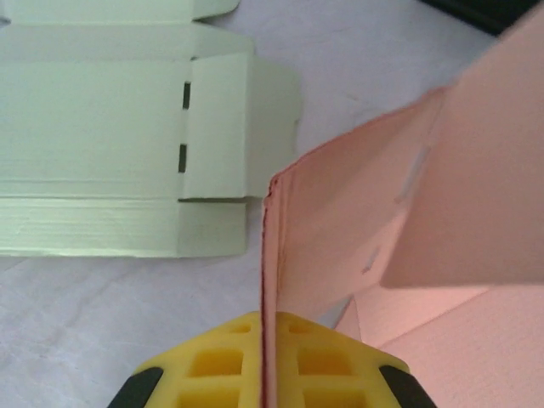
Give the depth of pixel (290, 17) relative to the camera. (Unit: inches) 10.4
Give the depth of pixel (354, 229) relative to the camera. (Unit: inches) 8.3
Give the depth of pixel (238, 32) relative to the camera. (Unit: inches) 10.3
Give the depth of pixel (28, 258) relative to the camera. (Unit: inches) 9.1
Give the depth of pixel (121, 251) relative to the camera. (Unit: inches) 8.6
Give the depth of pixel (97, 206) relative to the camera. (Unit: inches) 8.5
